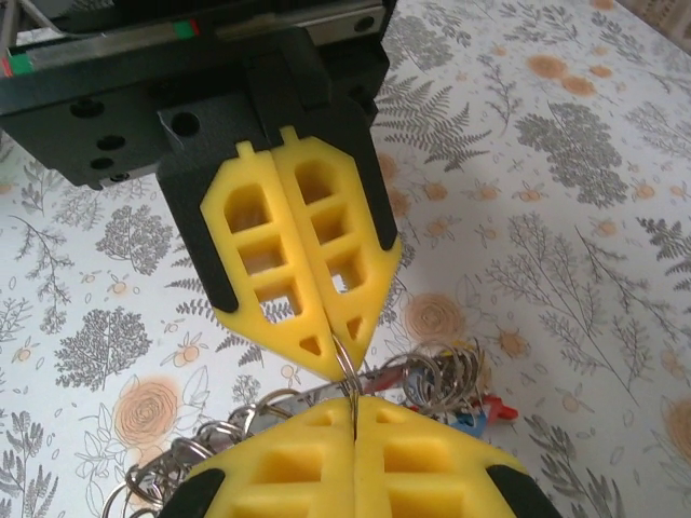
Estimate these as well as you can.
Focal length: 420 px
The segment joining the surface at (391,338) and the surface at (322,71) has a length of 210 millimetres.
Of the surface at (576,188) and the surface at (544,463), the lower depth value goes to the surface at (544,463).
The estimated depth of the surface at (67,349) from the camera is 285 millimetres.
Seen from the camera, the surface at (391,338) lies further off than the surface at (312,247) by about 179 millimetres.
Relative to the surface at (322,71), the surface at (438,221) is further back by 233 millimetres.
